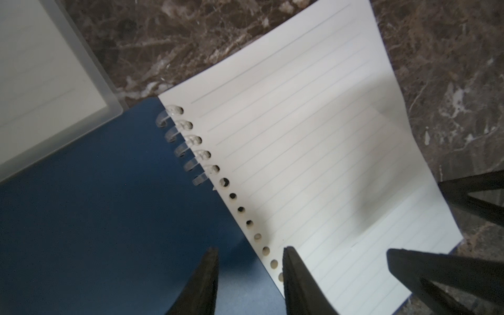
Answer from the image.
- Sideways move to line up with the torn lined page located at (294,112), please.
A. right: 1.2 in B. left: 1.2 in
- A
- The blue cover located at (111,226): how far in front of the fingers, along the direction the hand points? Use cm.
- 1.1 cm
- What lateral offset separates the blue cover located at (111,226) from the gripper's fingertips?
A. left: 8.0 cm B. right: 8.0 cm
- A
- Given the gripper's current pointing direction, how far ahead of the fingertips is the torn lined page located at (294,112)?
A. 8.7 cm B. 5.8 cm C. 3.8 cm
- B
